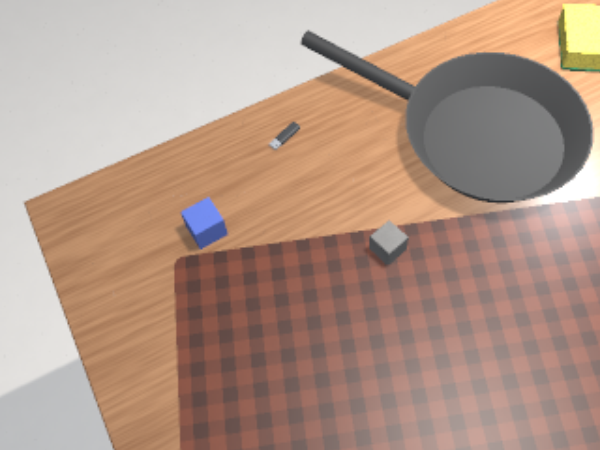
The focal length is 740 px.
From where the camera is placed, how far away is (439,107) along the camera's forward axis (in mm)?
998

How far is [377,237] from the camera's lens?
87.3 cm

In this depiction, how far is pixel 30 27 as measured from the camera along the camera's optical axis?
244.0 cm

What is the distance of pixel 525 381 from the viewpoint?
2.661 feet

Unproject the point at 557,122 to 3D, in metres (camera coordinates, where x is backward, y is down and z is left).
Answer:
(-0.972, -0.138, -0.349)

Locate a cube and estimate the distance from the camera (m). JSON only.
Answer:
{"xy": [205, 222], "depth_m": 0.892}

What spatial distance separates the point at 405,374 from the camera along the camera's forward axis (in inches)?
32.45

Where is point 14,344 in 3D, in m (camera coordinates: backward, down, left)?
(-1.897, 0.294, 0.710)

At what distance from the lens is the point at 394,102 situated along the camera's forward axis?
1012mm

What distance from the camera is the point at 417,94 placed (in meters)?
0.967

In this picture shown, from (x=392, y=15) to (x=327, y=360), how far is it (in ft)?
5.817

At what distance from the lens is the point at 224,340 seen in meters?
0.858

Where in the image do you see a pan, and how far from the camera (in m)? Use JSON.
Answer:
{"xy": [488, 122], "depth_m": 0.981}
